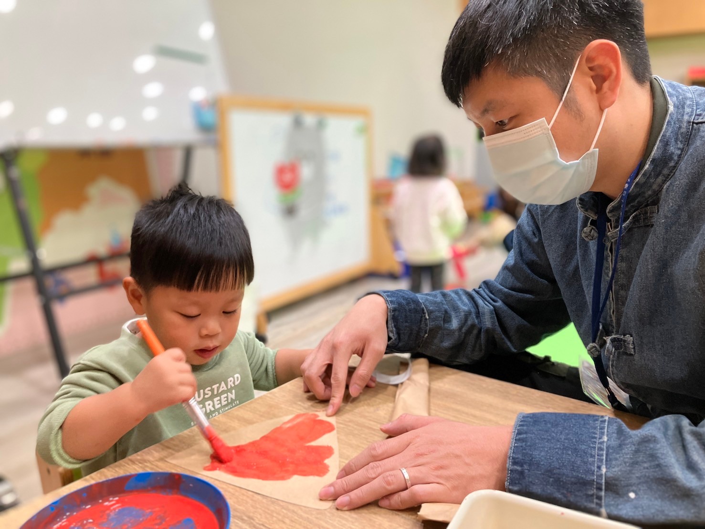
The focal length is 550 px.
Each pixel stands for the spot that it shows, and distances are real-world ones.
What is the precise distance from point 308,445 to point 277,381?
12.1 inches

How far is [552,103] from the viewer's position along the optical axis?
727mm

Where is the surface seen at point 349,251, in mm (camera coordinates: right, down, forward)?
(-24, -90, 3957)

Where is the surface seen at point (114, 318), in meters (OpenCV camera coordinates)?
(-1.48, 0.34, 3.43)

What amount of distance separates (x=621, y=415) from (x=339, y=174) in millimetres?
3134

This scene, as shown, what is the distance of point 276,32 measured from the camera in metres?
4.50

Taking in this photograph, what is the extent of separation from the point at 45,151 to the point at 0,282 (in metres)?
0.79

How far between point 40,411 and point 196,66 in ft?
6.29

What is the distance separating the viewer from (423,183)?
3.13m

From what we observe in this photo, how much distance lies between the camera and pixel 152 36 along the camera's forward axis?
282 centimetres

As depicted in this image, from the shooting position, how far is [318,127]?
344cm

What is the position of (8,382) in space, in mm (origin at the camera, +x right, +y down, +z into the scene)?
(-1609, 551, 2594)

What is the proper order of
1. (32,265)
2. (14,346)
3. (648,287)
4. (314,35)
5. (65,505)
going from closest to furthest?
(65,505)
(648,287)
(32,265)
(14,346)
(314,35)

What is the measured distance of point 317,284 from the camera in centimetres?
364

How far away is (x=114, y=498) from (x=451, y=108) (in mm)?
4954

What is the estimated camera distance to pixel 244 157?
291 centimetres

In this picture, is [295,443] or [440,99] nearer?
[295,443]

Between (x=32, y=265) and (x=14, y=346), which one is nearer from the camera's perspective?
(x=32, y=265)

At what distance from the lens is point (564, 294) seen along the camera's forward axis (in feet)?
2.94

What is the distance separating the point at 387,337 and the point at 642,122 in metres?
0.48

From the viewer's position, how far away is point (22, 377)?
265cm

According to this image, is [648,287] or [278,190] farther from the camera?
[278,190]

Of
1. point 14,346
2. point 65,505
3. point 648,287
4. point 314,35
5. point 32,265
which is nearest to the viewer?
point 65,505
